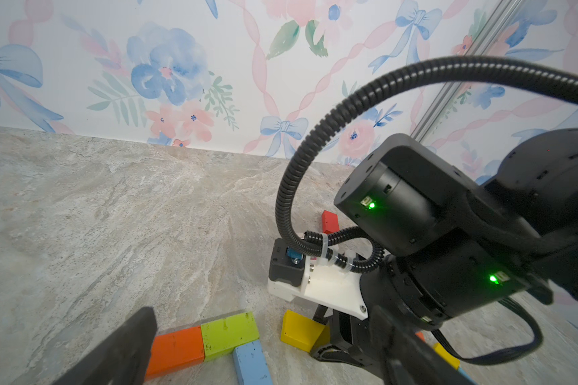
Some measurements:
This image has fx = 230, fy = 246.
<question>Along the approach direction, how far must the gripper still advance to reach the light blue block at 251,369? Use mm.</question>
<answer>Looks like 58 millimeters.</answer>
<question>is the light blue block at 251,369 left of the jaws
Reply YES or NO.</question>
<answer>YES</answer>
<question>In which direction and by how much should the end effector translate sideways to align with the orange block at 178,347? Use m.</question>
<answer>0.081 meters to the left, roughly.</answer>
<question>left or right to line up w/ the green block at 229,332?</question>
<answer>Left, judging by the image.</answer>
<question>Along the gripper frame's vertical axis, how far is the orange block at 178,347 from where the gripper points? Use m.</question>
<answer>In the tool frame, the vertical correction needed to align with the orange block at 178,347 is 0.136 meters down.</answer>
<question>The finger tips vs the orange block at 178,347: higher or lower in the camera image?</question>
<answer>The finger tips are higher in the camera image.</answer>
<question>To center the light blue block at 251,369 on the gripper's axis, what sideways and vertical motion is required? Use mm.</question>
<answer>Go 12 millimeters to the left and 158 millimeters down.</answer>
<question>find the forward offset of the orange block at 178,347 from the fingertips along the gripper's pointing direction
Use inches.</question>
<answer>Looks like 2.5 inches.</answer>
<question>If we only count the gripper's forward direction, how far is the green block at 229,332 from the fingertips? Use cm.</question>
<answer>8.5 centimeters in the pointing direction.</answer>
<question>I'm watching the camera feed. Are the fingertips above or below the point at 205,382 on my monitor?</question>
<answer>In the camera image, the fingertips are above the point at 205,382.</answer>
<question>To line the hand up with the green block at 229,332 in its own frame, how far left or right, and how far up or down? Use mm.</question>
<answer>Aligning the claw with the green block at 229,332 in the gripper's own frame takes 36 millimeters to the left and 147 millimeters down.</answer>
